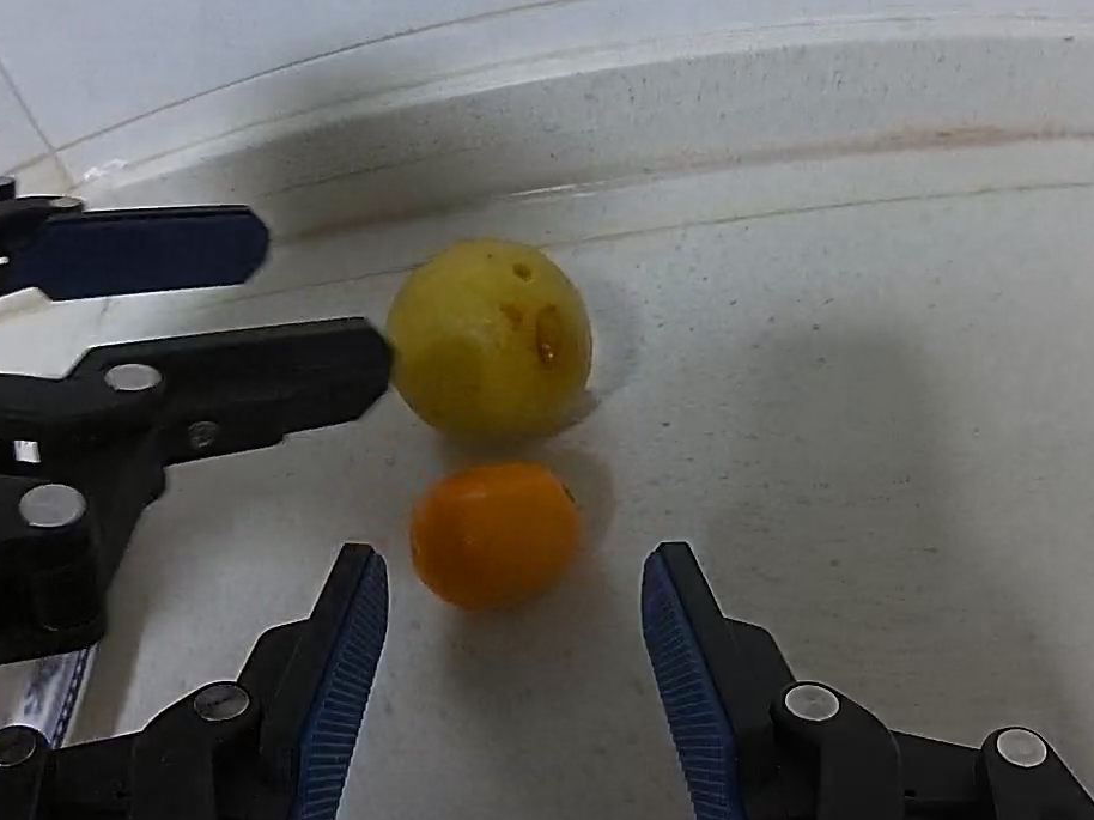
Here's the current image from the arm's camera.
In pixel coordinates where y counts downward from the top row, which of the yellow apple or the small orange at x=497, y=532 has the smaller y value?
The yellow apple.
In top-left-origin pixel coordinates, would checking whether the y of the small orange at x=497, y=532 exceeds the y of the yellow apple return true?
Yes.
